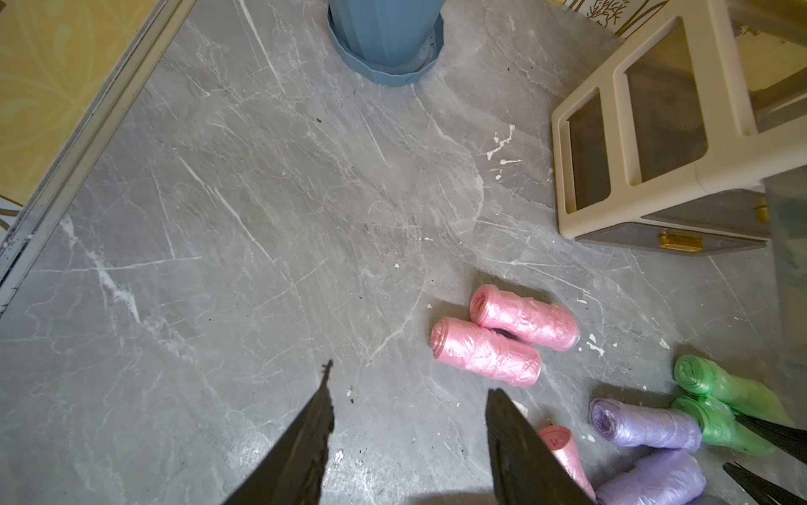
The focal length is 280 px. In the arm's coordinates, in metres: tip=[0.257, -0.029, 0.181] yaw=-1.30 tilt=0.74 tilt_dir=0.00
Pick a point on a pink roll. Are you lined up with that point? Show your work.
Pink roll: at (466, 346)
Going straight down, the gripper lands at: (362, 350)
Offset right in the image ≈ 0.088 m
Offset up in the image ≈ 0.004 m
Image right, in the arm's axes = (cos(yaw), sin(yaw)) = (cos(-1.30), sin(-1.30)) = (0.267, -0.964)
Image up, in the arm's axes = (-sin(yaw), cos(yaw)) = (0.964, 0.267)
Move = offset right × image right + offset up × image up = 0.088 × (0.267, -0.964) + 0.004 × (0.964, 0.267) = (0.027, -0.084) m
New position = tip + move = (0.257, -0.029) + (0.027, -0.084) = (0.284, -0.113) m
Distance to move = √(0.027² + (-0.084)²) = 0.088 m
Lined up (within 0.02 m)? 0.088 ≥ 0.02, so no
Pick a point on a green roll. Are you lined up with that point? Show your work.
Green roll: at (724, 432)
Going straight down, the gripper lands at: (362, 350)
Offset right in the image ≈ 0.371 m
Offset up in the image ≈ -0.084 m
Image right, in the arm's axes = (cos(yaw), sin(yaw)) = (cos(-1.30), sin(-1.30)) = (0.267, -0.964)
Image up, in the arm's axes = (-sin(yaw), cos(yaw)) = (0.964, 0.267)
Move = offset right × image right + offset up × image up = 0.371 × (0.267, -0.964) + (-0.084) × (0.964, 0.267) = (0.018, -0.380) m
New position = tip + move = (0.257, -0.029) + (0.018, -0.380) = (0.275, -0.409) m
Distance to move = √(0.018² + (-0.380)²) = 0.380 m
Lined up (within 0.02 m)? 0.380 ≥ 0.02, so no
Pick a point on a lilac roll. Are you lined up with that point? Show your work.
Lilac roll: at (628, 425)
Going straight down, the gripper lands at: (362, 350)
Offset right in the image ≈ 0.250 m
Offset up in the image ≈ -0.068 m
Image right, in the arm's axes = (cos(yaw), sin(yaw)) = (cos(-1.30), sin(-1.30)) = (0.267, -0.964)
Image up, in the arm's axes = (-sin(yaw), cos(yaw)) = (0.964, 0.267)
Move = offset right × image right + offset up × image up = 0.250 × (0.267, -0.964) + (-0.068) × (0.964, 0.267) = (0.001, -0.259) m
New position = tip + move = (0.257, -0.029) + (0.001, -0.259) = (0.258, -0.288) m
Distance to move = √(0.001² + (-0.259)²) = 0.259 m
Lined up (within 0.02 m)? 0.259 ≥ 0.02, so no
